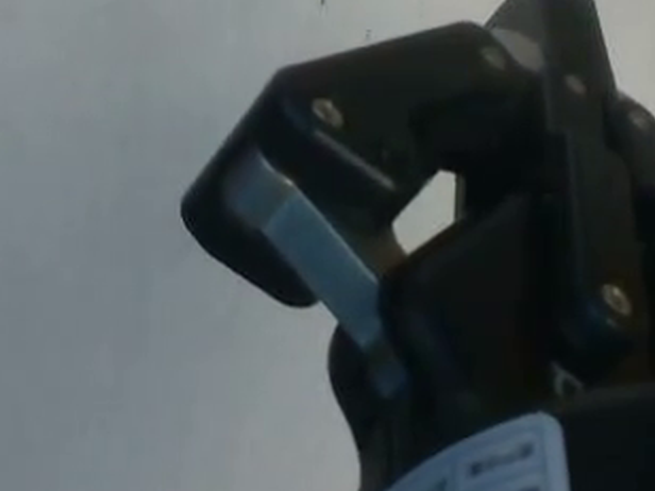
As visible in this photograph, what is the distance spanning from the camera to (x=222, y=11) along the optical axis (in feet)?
1.382

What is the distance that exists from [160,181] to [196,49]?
5.0 cm

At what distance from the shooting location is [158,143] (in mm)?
442

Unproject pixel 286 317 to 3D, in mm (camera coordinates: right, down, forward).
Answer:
(-15, 26, 472)

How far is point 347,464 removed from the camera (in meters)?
0.500

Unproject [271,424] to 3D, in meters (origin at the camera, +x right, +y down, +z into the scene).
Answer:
(-0.021, 0.068, 0.492)

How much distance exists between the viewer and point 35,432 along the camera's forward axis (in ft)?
1.616

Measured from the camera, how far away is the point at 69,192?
17.70 inches

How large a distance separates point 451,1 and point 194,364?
0.164m

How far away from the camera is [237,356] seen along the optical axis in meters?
0.479

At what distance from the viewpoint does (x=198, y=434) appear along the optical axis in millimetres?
494

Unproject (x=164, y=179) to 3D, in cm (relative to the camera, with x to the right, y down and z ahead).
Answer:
(-5.6, -2.3, 44.7)

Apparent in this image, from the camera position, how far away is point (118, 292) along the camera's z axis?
467 mm

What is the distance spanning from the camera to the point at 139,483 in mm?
503
